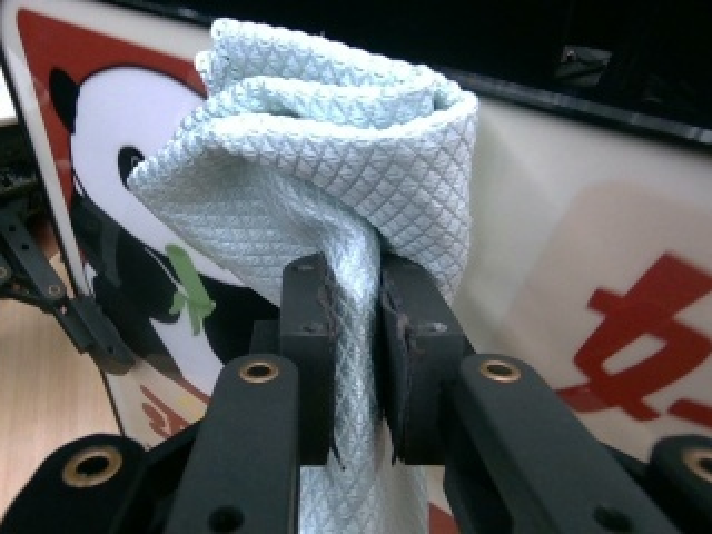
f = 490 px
Prompt: how far between the board at 621,254 and the cloth at 330,167
I need it in centimeters. Digits only.
Response: 5.8

Prompt: How far back from the lens is the spot at 216,392 in centimeters? Digits only.
Response: 6.3

Prompt: Check: the board at 621,254 nearer than 20cm to camera?
Response: Yes

Prompt: Compared with the spot at 150,134, is the spot at 317,221 closer to the camera?
Response: Yes

Prompt: Could you work out the distance between the spot at 526,183 and the spot at 216,392 in centimeters? Digits only.
Response: 7.1

Prompt: distance from camera to the cloth at 330,167 in centimeters? Digits only.
Response: 8.0

Prompt: what is distance of the spot at 526,183 to the camera
I need it in centimeters. Digits only.
Response: 9.8

Prompt: What is the distance between the camera and the spot at 463,61 in centimeters? Digits only.
Response: 124.8

